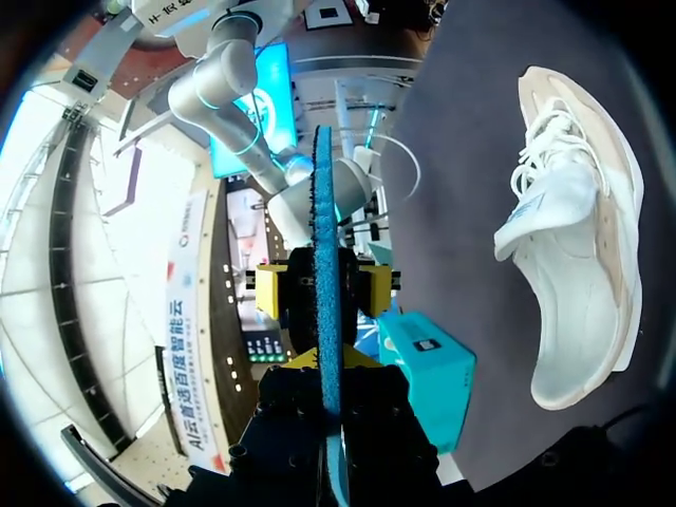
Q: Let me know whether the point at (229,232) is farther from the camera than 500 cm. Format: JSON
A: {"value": true}
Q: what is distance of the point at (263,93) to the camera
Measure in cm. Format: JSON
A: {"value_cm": 120.3}
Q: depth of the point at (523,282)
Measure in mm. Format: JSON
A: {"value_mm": 221}
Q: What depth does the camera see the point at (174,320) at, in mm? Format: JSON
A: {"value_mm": 5141}
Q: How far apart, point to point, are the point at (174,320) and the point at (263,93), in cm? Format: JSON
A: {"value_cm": 649.3}
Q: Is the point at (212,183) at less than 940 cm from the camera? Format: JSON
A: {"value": true}
